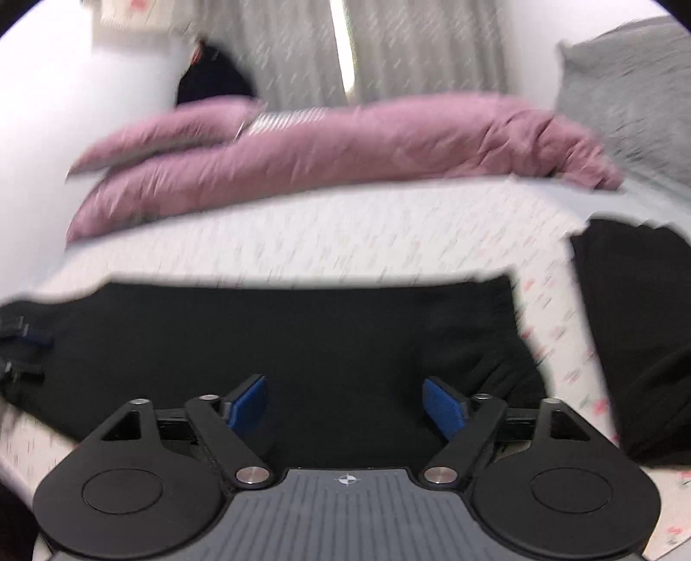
**Question:** Depth to the spot at <257, 151>, please. Roughly is fine.
**Answer:** 69 centimetres

**Question:** Out of the spot at <215, 401> and the spot at <281, 215>, which one is the farther away?
**Answer:** the spot at <281, 215>

**Question:** Give me the range from the camera to the spot at <324, 83>. Roughly is fine.
**Answer:** 194 centimetres

**Question:** Can you tell if the spot at <437, 33> is more than 100 centimetres away from the camera?
**Answer:** yes

**Question:** depth from camera for the spot at <325, 428>
Roughly is fine.
**Answer:** 16 centimetres

**Question:** I want to know how far the spot at <252, 272> is from the camera. Roughly is fine.
**Answer:** 42 centimetres

**Question:** How far is the spot at <252, 272> away from the spot at <281, 215>? Roughly is fine.
**Answer:** 24 centimetres

